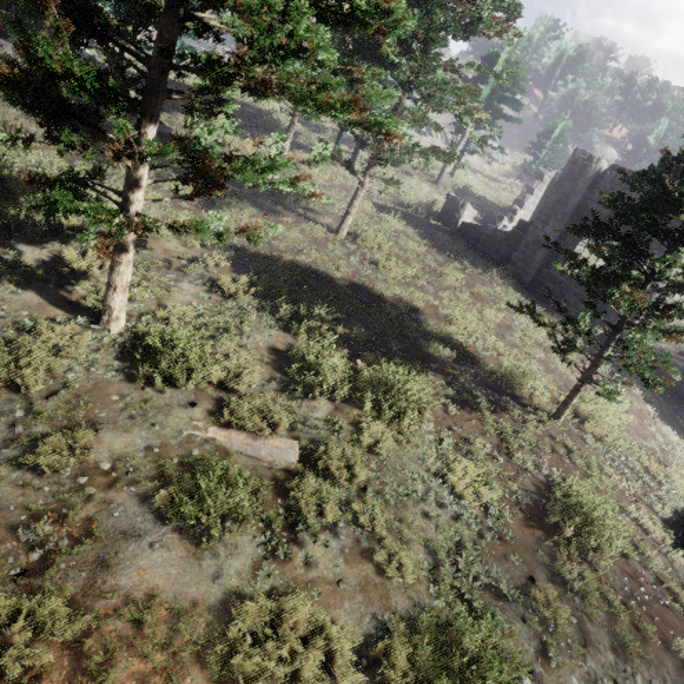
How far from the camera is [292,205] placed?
1805 cm

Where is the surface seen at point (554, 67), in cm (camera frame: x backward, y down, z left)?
(-6823, -4448, -3452)

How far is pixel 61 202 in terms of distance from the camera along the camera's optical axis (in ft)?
21.5

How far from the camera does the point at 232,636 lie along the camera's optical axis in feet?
16.2

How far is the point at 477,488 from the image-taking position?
28.0ft

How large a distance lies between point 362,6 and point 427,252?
1416 centimetres

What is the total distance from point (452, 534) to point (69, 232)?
34.7ft

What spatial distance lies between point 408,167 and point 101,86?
2886cm

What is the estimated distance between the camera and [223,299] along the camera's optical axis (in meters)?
10.7

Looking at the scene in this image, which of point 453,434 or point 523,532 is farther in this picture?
point 453,434

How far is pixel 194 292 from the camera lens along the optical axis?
10501mm

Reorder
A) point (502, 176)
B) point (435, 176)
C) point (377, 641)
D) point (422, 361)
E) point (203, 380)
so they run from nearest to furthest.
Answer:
point (377, 641) < point (203, 380) < point (422, 361) < point (435, 176) < point (502, 176)

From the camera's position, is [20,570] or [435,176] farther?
[435,176]

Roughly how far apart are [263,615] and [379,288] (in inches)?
415

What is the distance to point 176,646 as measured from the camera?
4.71 m

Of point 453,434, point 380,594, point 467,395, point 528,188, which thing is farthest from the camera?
point 528,188

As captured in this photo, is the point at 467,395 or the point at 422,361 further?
the point at 422,361

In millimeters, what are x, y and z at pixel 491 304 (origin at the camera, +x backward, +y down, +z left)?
(-15964, -1395, -5562)

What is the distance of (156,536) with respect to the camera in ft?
18.5

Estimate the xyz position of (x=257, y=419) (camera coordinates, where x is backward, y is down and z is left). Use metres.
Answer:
(-7.72, 1.31, 1.41)

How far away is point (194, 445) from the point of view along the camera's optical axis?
7.00 meters

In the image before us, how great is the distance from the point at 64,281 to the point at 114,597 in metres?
6.65

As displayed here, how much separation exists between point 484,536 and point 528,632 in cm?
157
